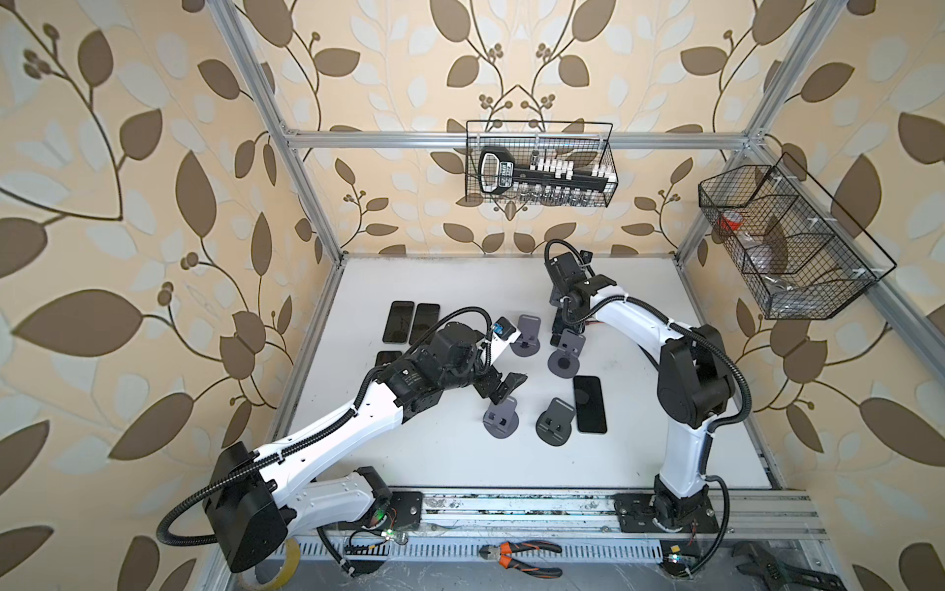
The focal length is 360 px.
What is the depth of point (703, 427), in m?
0.546
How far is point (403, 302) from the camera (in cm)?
109.7
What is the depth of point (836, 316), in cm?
68.0
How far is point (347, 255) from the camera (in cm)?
127.0
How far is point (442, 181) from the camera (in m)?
1.038
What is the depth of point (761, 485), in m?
0.784
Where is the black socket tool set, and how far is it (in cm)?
(499, 173), 86.2 cm
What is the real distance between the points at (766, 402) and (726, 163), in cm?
63.6
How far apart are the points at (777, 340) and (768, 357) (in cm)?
4.7
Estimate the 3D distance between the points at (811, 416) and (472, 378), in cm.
74.2
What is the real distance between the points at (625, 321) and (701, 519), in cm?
47.3
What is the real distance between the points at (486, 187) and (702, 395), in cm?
64.9
